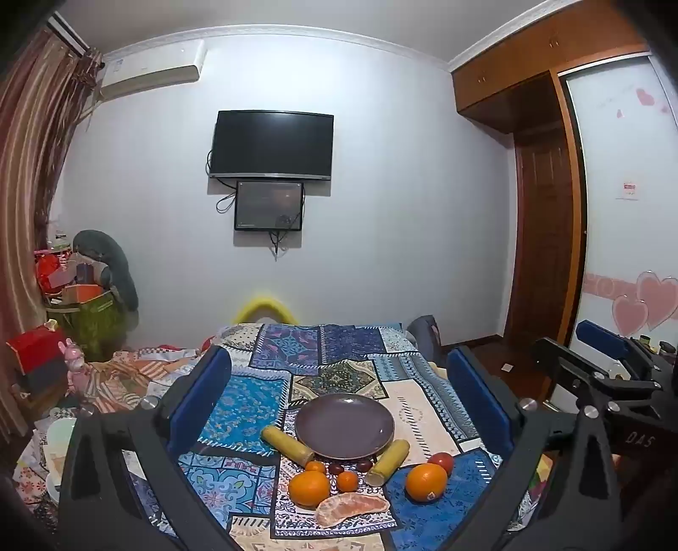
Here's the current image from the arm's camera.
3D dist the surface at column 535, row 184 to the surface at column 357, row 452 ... 233 centimeters
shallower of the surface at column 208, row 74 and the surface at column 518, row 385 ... the surface at column 208, row 74
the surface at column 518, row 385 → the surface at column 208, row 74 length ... 305 centimeters
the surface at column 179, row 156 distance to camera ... 127 centimeters
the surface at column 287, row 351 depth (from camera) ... 76 centimeters
